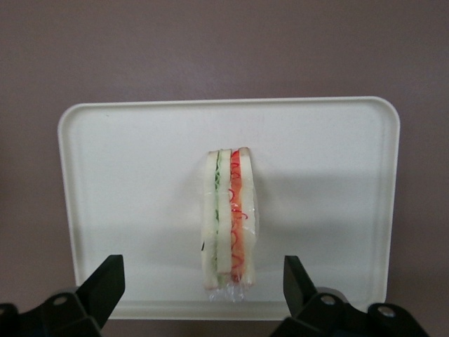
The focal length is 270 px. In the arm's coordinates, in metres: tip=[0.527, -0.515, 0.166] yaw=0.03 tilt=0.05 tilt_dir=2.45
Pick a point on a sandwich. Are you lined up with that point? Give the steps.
Sandwich: at (229, 225)
Where the gripper would land: (216, 217)
Gap right in the image: about 0.012 m
Gap up in the image: about -0.006 m
Image right, in the arm's axes = (cos(yaw), sin(yaw)) = (cos(0.03), sin(0.03)) = (1.000, 0.030)
Image up, in the arm's axes = (-sin(yaw), cos(yaw)) = (-0.030, 1.000)
Move = gap right * image right + gap up * image up = 0.012 * (1.000, 0.030) + (-0.006) * (-0.030, 1.000) = (0.012, -0.006) m
Target = tip + move = (0.527, -0.515) + (0.012, -0.006) = (0.539, -0.521) m
Length of the move = sqrt(0.012^2 + (-0.006)^2) = 0.013 m
Lined up (within 0.02 m)? 0.013 < 0.02, so yes
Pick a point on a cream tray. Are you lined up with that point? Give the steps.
Cream tray: at (126, 189)
Where the gripper would land: (216, 217)
Gap right in the image: about -0.112 m
Gap up in the image: about 0.012 m
Image right, in the arm's axes = (cos(yaw), sin(yaw)) = (cos(0.03), sin(0.03)) = (1.000, 0.030)
Image up, in the arm's axes = (-sin(yaw), cos(yaw)) = (-0.030, 1.000)
Move = gap right * image right + gap up * image up = -0.112 * (1.000, 0.030) + 0.012 * (-0.030, 1.000) = (-0.112, 0.009) m
Target = tip + move = (0.527, -0.515) + (-0.112, 0.009) = (0.415, -0.506) m
Length of the move = sqrt((-0.112)^2 + 0.009^2) = 0.112 m
Lined up (within 0.02 m)? 0.112 >= 0.02, so no
